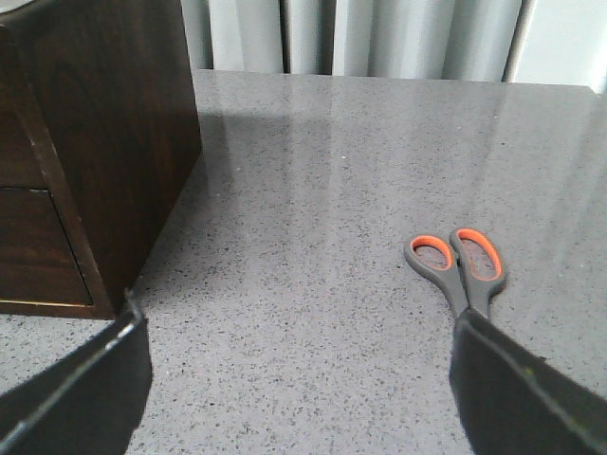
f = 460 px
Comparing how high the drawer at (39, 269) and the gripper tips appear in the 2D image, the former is higher.
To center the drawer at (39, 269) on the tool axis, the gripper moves 17.6 centimeters left and 7.1 centimeters down.
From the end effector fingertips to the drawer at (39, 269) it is 26.4 centimeters.
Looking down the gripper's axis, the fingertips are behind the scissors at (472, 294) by 20.6 centimeters.
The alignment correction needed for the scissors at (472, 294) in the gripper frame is 12.6 centimeters right and 10.5 centimeters down.
